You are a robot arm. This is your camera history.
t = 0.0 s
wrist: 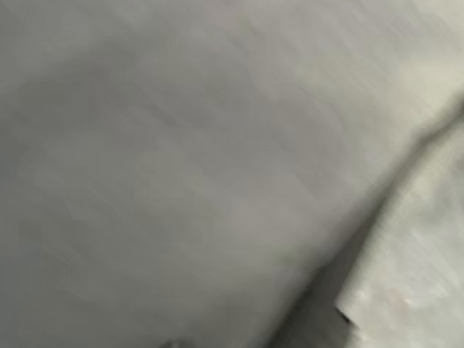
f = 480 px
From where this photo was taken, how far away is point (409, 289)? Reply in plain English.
From where the picture was taken, point (409, 289) is about 9.0 in away.
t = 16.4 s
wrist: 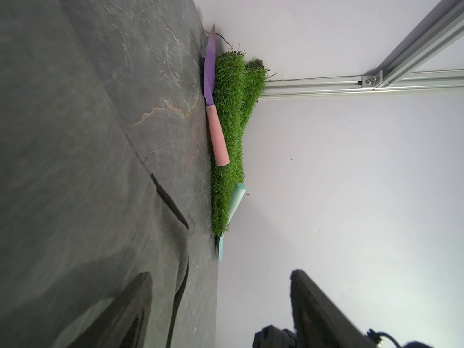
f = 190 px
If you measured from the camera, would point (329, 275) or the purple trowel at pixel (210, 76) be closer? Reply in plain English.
The nearer to the camera, of point (329, 275) and the purple trowel at pixel (210, 76), is the purple trowel at pixel (210, 76).
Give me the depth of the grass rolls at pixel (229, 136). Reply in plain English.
From the look of it, the grass rolls at pixel (229, 136) are 14.6 in from the camera.
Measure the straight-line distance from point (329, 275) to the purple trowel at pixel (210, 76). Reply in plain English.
Taking depth into account, point (329, 275) and the purple trowel at pixel (210, 76) are 22.2 in apart.
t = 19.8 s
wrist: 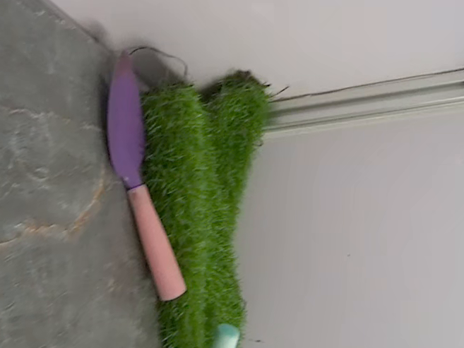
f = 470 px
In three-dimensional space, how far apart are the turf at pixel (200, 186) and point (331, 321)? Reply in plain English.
Taking depth into account, the turf at pixel (200, 186) and point (331, 321) are 10.7 in apart.
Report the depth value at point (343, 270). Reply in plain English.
Point (343, 270) sits 24.2 in from the camera.
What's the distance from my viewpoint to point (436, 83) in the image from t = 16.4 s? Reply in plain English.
From the look of it, point (436, 83) in the image from t = 16.4 s is 19.4 in from the camera.
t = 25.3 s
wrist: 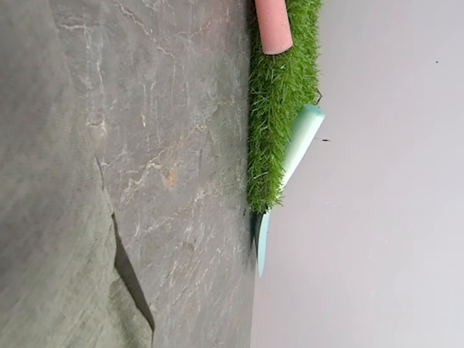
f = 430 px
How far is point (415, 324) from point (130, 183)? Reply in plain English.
The distance separating point (415, 324) and point (130, 183) is roughly 20.2 in.
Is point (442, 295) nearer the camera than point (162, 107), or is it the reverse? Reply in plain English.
Looking at point (442, 295) and point (162, 107), the camera sits closer to point (162, 107).
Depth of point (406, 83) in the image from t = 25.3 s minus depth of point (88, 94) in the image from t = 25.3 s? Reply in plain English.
Subtracting the depth of point (88, 94) in the image from t = 25.3 s from that of point (406, 83) in the image from t = 25.3 s gives 16.7 in.
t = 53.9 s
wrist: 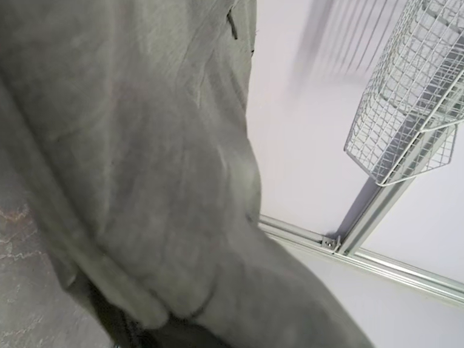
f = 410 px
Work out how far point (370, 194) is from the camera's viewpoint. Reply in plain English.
From the viewpoint of this photo, point (370, 194) is 35.6 in away.
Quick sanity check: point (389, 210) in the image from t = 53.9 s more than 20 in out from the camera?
Yep
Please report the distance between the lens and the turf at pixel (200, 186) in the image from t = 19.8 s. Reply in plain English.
Relative to the camera, the turf at pixel (200, 186) in the image from t = 19.8 s sits at a depth of 18.4 in.
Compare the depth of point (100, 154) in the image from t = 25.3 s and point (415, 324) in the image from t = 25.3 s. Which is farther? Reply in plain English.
When point (100, 154) in the image from t = 25.3 s and point (415, 324) in the image from t = 25.3 s are compared by camera distance, the farther is point (415, 324) in the image from t = 25.3 s.
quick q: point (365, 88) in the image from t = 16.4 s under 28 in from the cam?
Yep
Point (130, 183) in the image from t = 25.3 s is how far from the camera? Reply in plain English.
Point (130, 183) in the image from t = 25.3 s is at a depth of 7.7 in.
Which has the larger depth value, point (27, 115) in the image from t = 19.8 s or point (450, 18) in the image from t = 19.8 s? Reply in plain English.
Of point (27, 115) in the image from t = 19.8 s and point (450, 18) in the image from t = 19.8 s, the more remote from the camera is point (450, 18) in the image from t = 19.8 s.
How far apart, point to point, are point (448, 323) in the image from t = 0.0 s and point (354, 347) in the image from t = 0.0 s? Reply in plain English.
Point (354, 347) in the image from t = 0.0 s lies at a distance from point (448, 323) in the image from t = 0.0 s of about 2.2 in.
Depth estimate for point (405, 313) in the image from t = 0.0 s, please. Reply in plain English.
The camera depth at point (405, 313) in the image from t = 0.0 s is 9.0 in.
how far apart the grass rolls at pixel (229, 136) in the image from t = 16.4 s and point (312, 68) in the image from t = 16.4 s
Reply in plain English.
The direct distance between the grass rolls at pixel (229, 136) in the image from t = 16.4 s and point (312, 68) in the image from t = 16.4 s works out to 11.2 in.
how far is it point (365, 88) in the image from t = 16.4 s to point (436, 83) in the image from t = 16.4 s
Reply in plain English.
The direct distance between point (365, 88) in the image from t = 16.4 s and point (436, 83) in the image from t = 16.4 s works out to 5.9 in.
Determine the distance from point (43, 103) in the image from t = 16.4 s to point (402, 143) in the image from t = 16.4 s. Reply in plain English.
Point (43, 103) in the image from t = 16.4 s and point (402, 143) in the image from t = 16.4 s are 27.0 in apart.
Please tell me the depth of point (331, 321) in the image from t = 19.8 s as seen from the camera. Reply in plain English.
Point (331, 321) in the image from t = 19.8 s sits 24.0 in from the camera.
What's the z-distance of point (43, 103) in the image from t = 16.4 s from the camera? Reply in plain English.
From the lens, point (43, 103) in the image from t = 16.4 s is about 3.2 in away.
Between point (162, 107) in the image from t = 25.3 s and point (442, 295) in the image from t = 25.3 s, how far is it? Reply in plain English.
The straight-line distance between point (442, 295) in the image from t = 25.3 s and point (162, 107) in the image from t = 25.3 s is 19.4 in.
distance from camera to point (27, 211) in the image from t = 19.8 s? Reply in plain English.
Point (27, 211) in the image from t = 19.8 s is at a depth of 11.8 in.
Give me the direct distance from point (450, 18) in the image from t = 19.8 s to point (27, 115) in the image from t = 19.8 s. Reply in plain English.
The distance of point (450, 18) in the image from t = 19.8 s from point (27, 115) in the image from t = 19.8 s is about 15.4 in.
